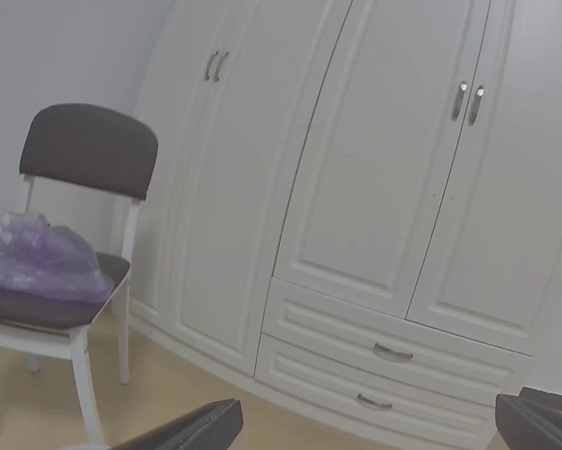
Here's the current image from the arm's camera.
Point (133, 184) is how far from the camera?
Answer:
72.9cm
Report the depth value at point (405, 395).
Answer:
64.2cm
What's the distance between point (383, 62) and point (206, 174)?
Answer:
62.3cm
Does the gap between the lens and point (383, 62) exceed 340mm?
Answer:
Yes
